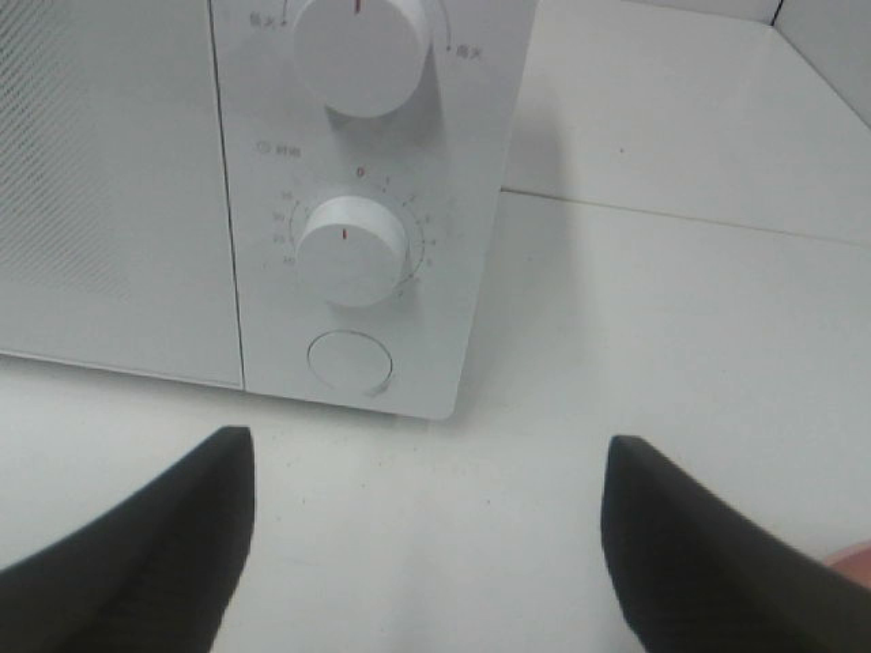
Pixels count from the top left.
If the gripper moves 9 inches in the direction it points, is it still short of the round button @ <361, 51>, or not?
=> No.
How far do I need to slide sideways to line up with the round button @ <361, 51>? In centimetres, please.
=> Left: 1.9 centimetres.
